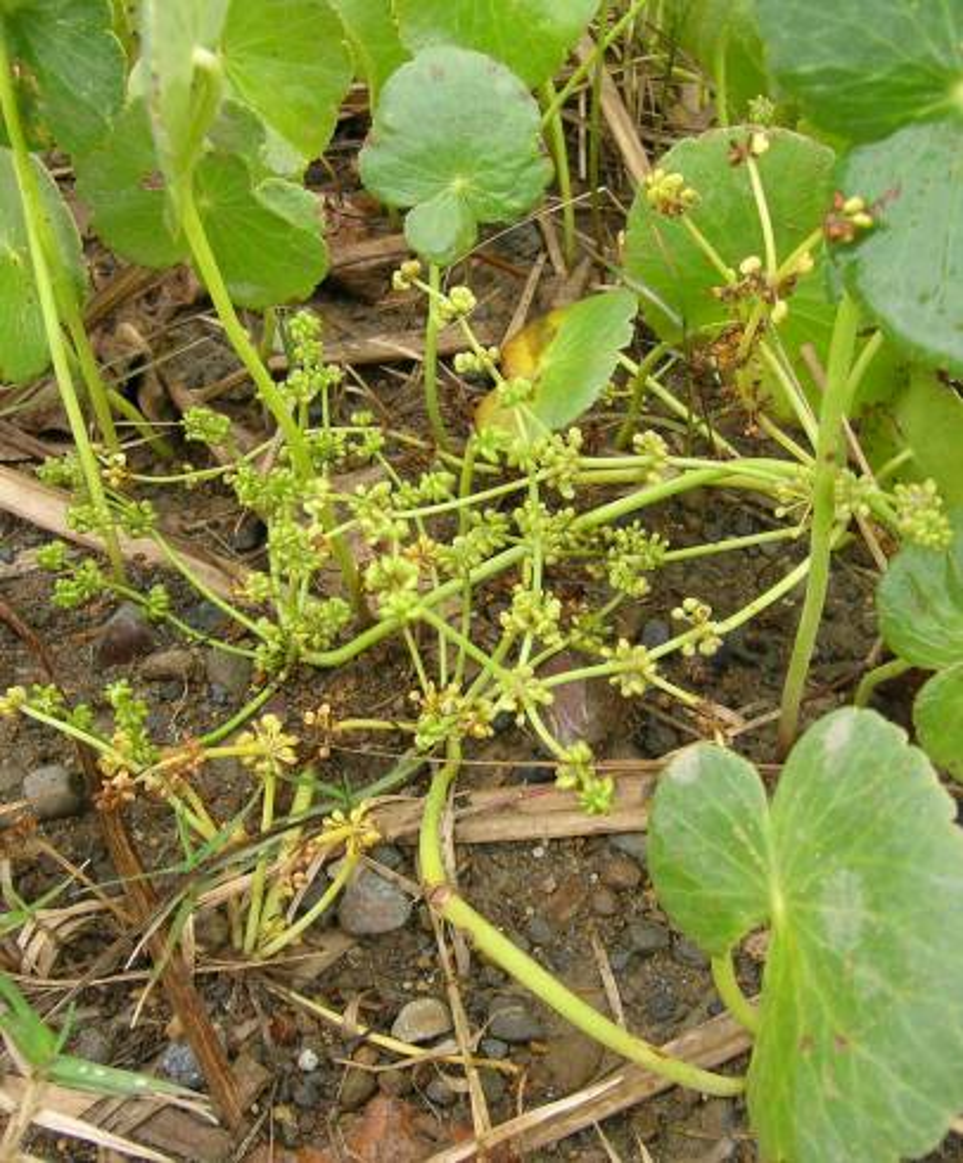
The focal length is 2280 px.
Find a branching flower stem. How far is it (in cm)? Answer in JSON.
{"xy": [530, 964], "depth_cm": 44.6}
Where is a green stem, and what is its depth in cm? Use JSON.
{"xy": [821, 513], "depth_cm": 46.0}
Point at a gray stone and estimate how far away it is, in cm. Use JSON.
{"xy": [373, 905], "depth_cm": 49.8}
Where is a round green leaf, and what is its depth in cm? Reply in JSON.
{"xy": [734, 238], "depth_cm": 52.4}
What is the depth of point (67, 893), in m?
0.505
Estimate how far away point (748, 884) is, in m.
0.419
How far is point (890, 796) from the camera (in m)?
0.403
